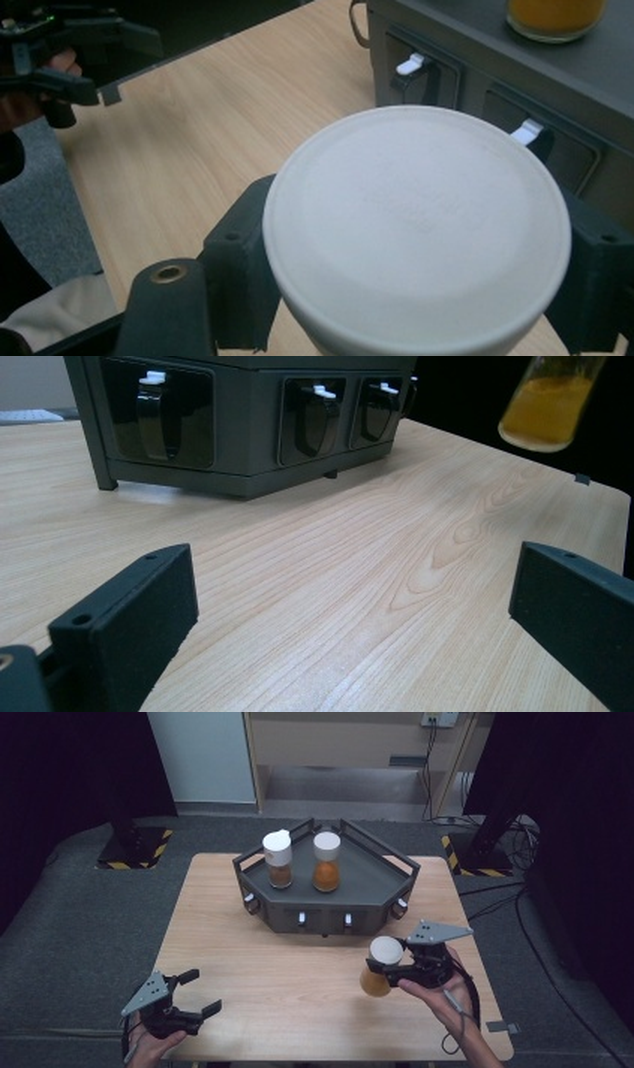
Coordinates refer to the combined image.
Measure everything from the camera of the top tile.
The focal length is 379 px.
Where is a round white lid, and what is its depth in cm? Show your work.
Location: (415, 230)
Endpoints: (264, 244), (570, 244)
Apparent size = 570 − 264 = 306 px
True size ≈ 5.8 cm
Depth = focal length × true size / apparent size = 379 × 5.8 / 306 = 7.2 cm
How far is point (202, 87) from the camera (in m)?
0.562
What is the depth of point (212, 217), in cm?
39.0
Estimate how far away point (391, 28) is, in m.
0.349
